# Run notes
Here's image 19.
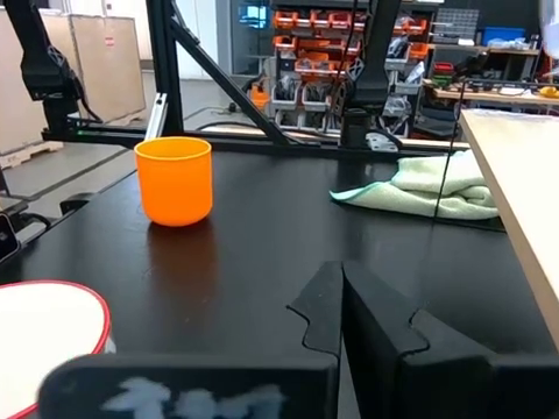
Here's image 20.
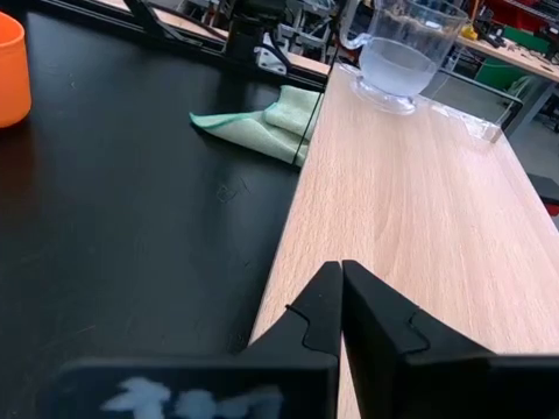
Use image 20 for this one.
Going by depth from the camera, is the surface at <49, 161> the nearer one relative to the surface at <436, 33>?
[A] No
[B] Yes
[A]
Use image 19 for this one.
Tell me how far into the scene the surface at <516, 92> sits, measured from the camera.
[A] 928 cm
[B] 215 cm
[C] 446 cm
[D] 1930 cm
[B]
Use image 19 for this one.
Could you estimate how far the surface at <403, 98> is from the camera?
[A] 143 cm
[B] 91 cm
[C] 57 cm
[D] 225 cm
[D]
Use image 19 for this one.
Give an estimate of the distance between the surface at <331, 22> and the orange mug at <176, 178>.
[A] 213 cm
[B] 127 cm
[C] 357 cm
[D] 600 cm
[A]
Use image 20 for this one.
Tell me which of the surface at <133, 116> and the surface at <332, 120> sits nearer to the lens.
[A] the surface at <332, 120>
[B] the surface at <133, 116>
[A]
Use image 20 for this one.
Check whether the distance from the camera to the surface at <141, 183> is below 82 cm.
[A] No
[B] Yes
[B]
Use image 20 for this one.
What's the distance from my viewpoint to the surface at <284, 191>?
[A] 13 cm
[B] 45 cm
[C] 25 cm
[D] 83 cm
[B]
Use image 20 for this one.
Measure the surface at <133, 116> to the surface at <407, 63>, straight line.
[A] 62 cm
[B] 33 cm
[B]
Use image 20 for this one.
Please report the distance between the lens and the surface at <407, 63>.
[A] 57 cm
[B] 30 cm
[B]
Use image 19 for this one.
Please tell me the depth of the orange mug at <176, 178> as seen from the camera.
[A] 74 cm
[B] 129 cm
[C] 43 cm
[C]
